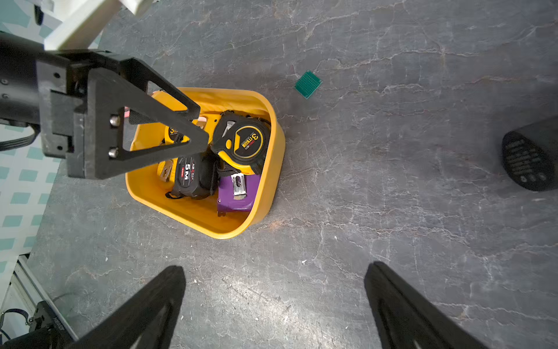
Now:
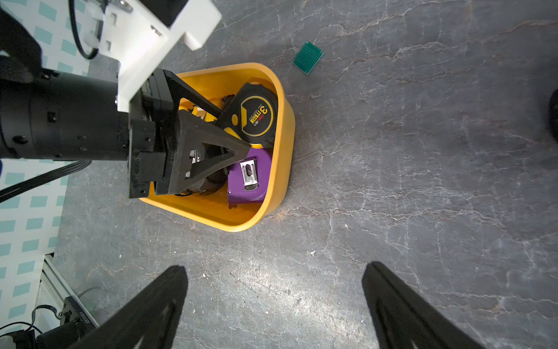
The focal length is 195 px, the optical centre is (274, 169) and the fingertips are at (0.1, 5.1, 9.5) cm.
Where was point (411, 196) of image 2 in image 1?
[393, 213]
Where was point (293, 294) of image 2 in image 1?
[283, 301]
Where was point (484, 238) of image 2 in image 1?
[452, 253]
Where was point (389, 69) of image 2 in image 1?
[378, 102]
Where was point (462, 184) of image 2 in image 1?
[435, 205]
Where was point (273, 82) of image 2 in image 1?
[268, 109]
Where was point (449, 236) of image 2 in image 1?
[424, 250]
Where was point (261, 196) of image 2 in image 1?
[248, 206]
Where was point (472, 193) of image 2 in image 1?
[443, 213]
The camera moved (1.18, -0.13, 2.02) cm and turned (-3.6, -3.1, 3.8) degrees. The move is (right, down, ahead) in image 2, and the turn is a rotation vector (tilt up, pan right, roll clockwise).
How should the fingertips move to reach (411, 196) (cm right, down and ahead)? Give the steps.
Match in image 1: (393, 213)
Lens distortion: small
With the camera's turn undone = (393, 213) rotated by (3.6, 3.1, -3.8) degrees = (409, 193)
Parallax in y = 193 − 196 = -3 px, too small to triangulate
Depth ≈ 18.4 cm
Right of the camera ≈ 12.9 cm
Down from the camera ≈ 2.4 cm
From the fingertips = (right, down, depth) − fingertips = (12.9, 2.4, 18.4) − (0.1, 5.1, 9.5) = (12.8, -2.7, 8.9) cm
Between the fingers? no
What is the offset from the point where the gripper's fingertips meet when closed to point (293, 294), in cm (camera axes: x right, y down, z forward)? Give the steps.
Match in image 1: (283, 301)
Lens distortion: small
With the camera's turn undone = (283, 301) rotated by (3.6, 3.1, -3.8) degrees = (301, 283)
Parallax in y = 283 − 294 = -11 px
Pixels from centre = 283 − 169 = 114 px
Depth = (focal length × move down − pixels from centre × move ahead) ÷ parallax = (195 × (-0.13) − 114 × 2.02) ÷ (-11) = (-25.35 − 230.28) ÷ (-11) = -255.63 ÷ (-11) = 23.2 cm
Right of the camera ≈ 2.2 cm
Down from the camera ≈ 13.9 cm
From the fingertips = (right, down, depth) − fingertips = (2.2, 13.9, 23.2) − (0.1, 5.1, 9.5) = (2.1, 8.8, 13.7) cm
Between the fingers? no
